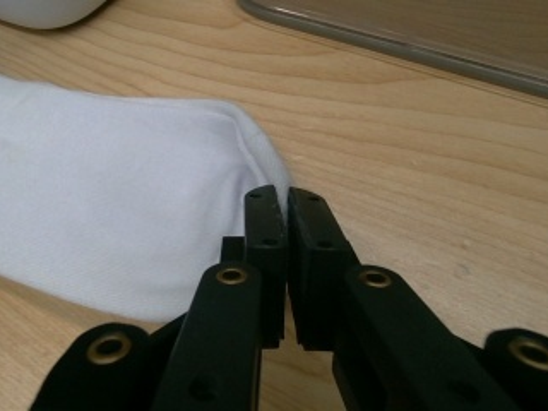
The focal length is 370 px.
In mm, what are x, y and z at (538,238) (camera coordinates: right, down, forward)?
(87, 11, 128)

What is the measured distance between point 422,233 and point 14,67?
0.672ft

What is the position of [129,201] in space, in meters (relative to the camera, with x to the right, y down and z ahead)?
(-0.050, -0.001, 0.126)

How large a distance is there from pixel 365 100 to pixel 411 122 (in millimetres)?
21

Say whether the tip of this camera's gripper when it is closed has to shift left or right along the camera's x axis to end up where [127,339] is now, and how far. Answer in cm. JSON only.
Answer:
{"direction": "left", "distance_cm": 2.5}

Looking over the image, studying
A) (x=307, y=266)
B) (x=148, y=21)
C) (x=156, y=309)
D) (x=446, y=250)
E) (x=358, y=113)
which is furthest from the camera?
(x=148, y=21)

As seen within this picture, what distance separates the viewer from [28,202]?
12.9 centimetres

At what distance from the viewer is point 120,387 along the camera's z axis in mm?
48

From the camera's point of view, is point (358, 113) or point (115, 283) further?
point (358, 113)

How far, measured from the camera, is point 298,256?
82mm

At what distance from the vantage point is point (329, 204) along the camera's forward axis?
5.37 inches

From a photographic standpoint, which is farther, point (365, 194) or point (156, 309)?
point (365, 194)

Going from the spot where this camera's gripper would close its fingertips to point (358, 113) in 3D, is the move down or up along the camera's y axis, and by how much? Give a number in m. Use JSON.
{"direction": "up", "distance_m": 0.044}

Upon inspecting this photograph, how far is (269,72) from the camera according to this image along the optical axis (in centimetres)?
16.8

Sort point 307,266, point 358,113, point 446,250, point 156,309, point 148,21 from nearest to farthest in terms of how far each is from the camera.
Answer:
point 307,266
point 156,309
point 446,250
point 358,113
point 148,21

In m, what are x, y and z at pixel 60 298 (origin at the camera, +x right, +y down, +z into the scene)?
(-0.064, 0.028, 0.108)

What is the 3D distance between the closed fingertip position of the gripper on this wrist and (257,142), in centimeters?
3.6

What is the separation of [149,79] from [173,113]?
3.4cm

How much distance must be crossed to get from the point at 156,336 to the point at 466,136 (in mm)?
137

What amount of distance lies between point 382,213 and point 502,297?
0.145ft

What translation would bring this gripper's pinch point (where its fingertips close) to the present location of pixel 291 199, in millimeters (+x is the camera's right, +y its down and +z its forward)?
(3, -8, -14)

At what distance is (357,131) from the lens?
151 millimetres

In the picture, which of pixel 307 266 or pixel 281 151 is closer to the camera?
pixel 307 266

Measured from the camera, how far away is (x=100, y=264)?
0.366 ft

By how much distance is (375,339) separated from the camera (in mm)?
59

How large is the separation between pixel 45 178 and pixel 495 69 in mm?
188

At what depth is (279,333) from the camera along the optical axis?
3.12 inches
